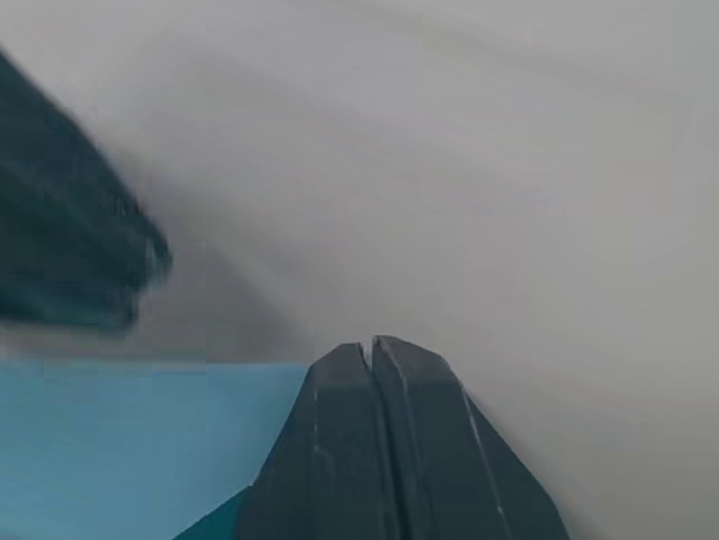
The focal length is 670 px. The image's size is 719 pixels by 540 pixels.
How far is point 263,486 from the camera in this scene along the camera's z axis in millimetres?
66

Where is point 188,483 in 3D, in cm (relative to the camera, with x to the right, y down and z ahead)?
(-2.0, 2.5, 7.7)

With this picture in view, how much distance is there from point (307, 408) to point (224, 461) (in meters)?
0.013

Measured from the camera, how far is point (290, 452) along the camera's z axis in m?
0.069

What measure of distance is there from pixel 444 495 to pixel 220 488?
2.8 centimetres

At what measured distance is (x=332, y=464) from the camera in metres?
0.066

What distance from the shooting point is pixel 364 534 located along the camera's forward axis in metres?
0.059

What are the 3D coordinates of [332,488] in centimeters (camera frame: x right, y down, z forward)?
(-0.3, 2.1, 6.3)

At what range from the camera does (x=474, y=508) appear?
61 mm

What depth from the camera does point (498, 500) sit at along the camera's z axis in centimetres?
6.3

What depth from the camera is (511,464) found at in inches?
2.65

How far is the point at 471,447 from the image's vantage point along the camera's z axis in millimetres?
67

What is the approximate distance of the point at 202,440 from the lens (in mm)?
81

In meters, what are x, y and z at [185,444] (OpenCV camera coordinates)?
(-0.022, 0.022, 0.081)
